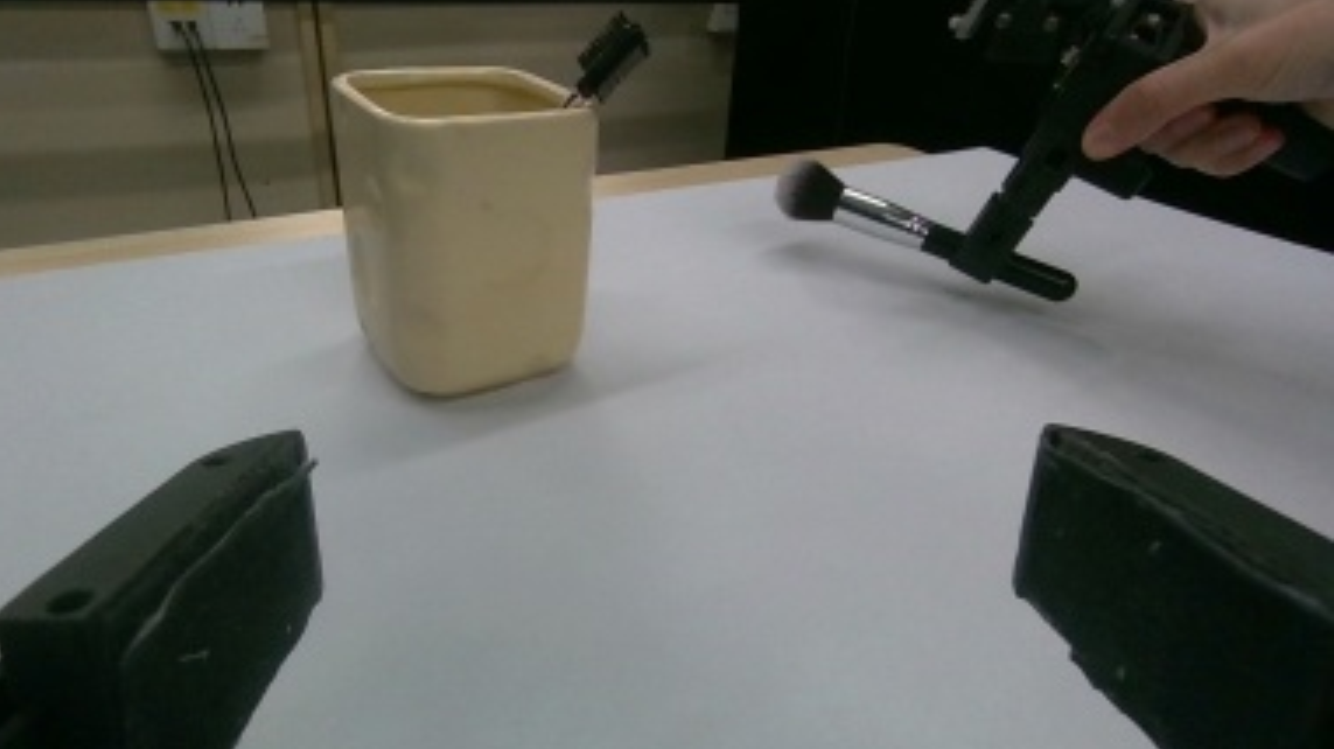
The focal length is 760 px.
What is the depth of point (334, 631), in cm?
20.6
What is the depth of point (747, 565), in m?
0.24
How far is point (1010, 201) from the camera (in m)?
0.36
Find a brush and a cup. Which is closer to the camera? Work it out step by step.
Brush: at (905, 225), depth ≈ 40.9 cm
Cup: at (463, 225), depth ≈ 25.8 cm
Depths: 25.8 < 40.9
Closer to the camera: cup
